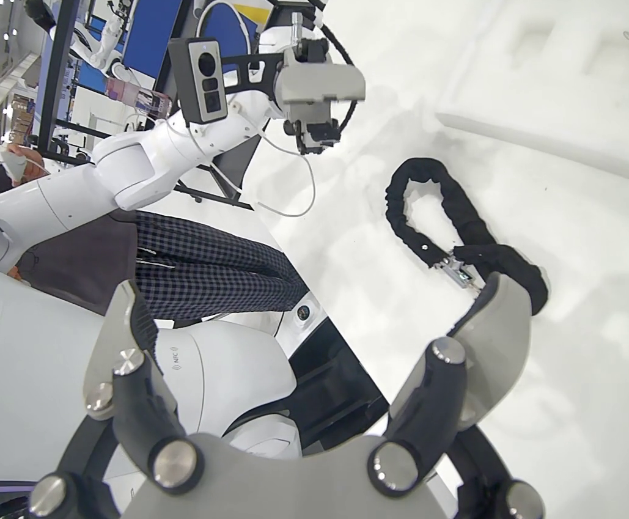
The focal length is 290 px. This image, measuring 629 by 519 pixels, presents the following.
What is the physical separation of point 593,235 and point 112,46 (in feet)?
9.49

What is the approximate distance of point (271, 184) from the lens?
71.9cm

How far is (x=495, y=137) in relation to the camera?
1.208 feet

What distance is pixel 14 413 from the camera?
9.64 inches

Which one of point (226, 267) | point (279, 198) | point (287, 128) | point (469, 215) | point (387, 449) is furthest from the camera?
point (226, 267)

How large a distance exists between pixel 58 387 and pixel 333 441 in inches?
30.17

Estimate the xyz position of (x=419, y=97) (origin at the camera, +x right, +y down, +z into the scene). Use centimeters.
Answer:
(15.9, -25.1, 45.3)

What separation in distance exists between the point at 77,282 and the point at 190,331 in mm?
454

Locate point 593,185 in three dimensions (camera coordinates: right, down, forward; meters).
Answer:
(0.289, -0.077, 0.300)

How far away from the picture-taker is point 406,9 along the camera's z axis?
19.14 inches

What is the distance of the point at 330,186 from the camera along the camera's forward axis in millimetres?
571

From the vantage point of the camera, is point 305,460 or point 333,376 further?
point 333,376

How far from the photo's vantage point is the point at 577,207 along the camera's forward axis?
0.31 meters

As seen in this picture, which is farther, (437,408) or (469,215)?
(469,215)

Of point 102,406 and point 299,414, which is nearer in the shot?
point 102,406

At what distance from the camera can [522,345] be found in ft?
0.25

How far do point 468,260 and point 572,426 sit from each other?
7.89 inches

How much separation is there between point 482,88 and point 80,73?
414.8 cm

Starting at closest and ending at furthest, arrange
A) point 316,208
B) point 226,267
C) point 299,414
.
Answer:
1. point 316,208
2. point 299,414
3. point 226,267

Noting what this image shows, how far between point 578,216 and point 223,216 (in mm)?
2103

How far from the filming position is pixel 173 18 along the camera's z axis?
1.51 meters

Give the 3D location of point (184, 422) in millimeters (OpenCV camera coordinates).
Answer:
(-182, 227, 386)

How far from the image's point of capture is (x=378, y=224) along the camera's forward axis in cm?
48.4
